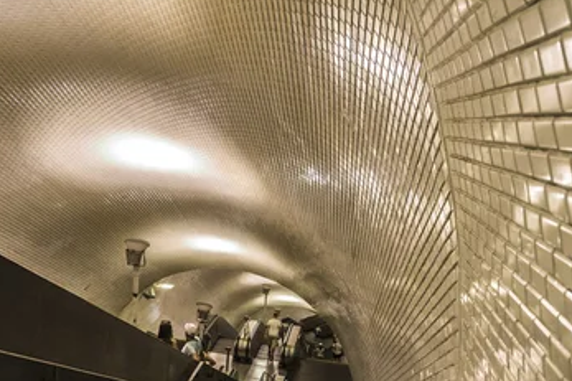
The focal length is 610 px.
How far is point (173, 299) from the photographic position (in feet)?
55.9

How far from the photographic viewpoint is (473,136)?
190 cm

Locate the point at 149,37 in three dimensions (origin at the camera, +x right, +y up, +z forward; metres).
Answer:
(-1.08, 1.21, 4.75)

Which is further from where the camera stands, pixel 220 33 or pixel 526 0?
pixel 220 33

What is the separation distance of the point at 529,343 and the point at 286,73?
309 centimetres

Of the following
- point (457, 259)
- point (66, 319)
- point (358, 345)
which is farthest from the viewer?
point (358, 345)

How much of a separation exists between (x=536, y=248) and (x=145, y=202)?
27.0 feet

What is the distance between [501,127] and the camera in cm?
159

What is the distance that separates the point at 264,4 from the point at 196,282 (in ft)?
48.5

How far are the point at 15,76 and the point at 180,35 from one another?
6.08 ft

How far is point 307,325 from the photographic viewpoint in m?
27.8

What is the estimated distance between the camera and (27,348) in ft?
10.3

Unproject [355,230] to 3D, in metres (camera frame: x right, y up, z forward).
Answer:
(0.56, -0.33, 5.07)

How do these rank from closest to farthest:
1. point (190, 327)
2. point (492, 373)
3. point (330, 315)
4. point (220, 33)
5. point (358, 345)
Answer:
point (492, 373)
point (220, 33)
point (358, 345)
point (330, 315)
point (190, 327)

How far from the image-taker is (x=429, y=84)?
2338 mm

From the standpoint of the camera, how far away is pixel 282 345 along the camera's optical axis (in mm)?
17319

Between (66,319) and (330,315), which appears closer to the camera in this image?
(66,319)

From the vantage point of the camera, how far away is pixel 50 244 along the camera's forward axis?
8798 mm

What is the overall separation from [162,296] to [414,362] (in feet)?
42.0

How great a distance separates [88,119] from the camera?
6.31m

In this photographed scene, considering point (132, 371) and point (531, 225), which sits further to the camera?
point (132, 371)

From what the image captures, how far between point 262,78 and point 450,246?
2.46 metres

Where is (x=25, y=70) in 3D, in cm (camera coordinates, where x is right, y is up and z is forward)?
(-236, 109, 534)
